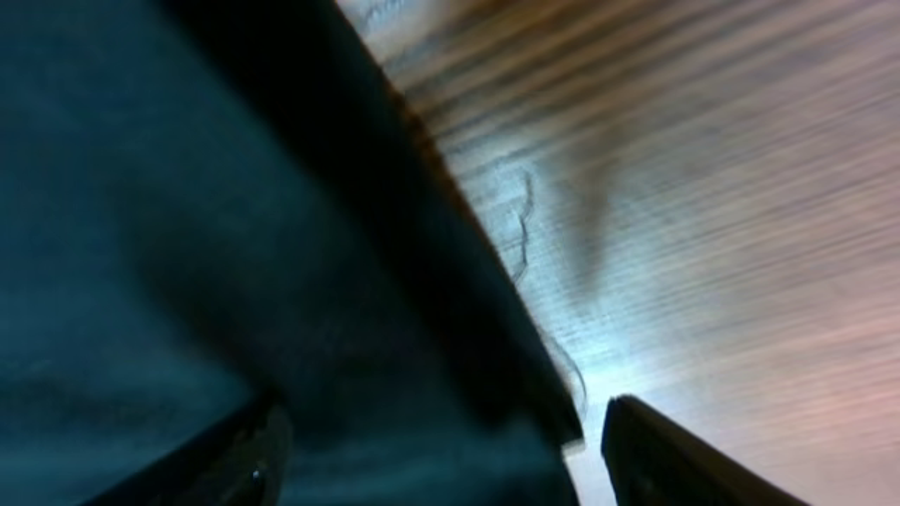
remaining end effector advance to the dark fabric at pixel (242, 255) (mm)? Looks like 13 millimeters.
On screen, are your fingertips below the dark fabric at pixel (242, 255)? Yes.
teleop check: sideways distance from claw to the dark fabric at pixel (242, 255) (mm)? Looks like 42 millimeters to the left.
